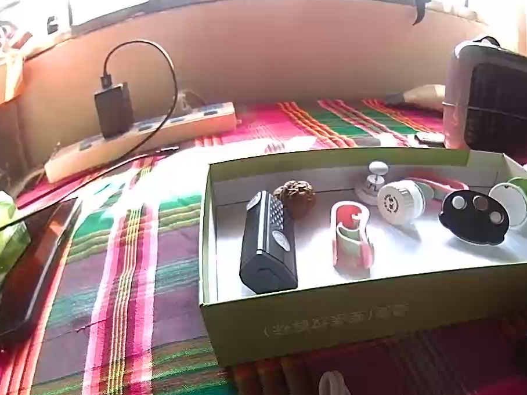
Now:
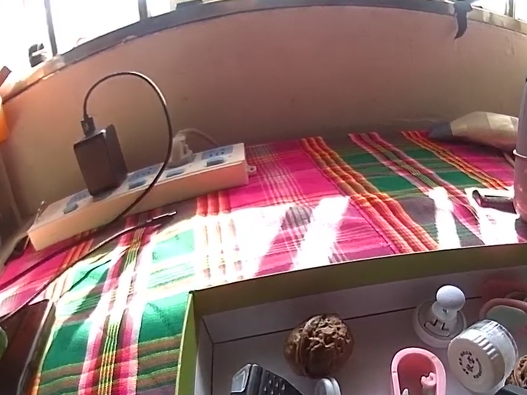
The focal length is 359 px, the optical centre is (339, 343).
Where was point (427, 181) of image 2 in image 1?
[377, 130]
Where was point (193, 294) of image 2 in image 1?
[211, 166]
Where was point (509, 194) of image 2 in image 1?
[442, 137]
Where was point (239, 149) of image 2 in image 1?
[229, 106]
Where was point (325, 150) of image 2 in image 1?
[297, 111]
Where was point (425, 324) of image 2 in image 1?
[363, 189]
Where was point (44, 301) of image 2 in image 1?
[73, 199]
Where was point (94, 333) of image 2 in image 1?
[120, 212]
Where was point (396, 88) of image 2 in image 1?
[360, 65]
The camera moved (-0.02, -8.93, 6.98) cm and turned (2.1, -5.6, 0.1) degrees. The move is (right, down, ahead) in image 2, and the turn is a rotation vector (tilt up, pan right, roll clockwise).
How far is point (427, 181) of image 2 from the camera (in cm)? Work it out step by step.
In image 1: (377, 130)
Lens distortion: too large to triangulate
Estimated depth: about 31.4 cm
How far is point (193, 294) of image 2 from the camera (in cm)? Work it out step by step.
In image 1: (211, 166)
Lens distortion: too large to triangulate
Estimated depth: about 15.0 cm
